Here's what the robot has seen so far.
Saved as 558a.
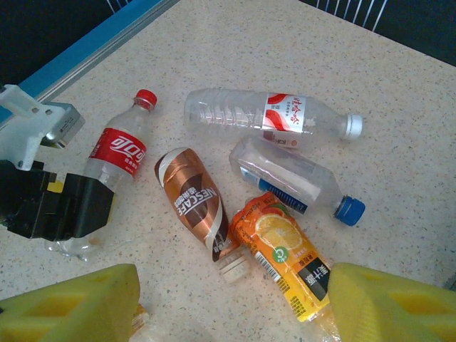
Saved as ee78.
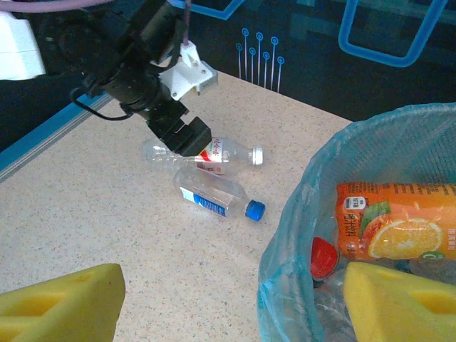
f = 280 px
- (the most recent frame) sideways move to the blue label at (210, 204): 34 mm to the left.
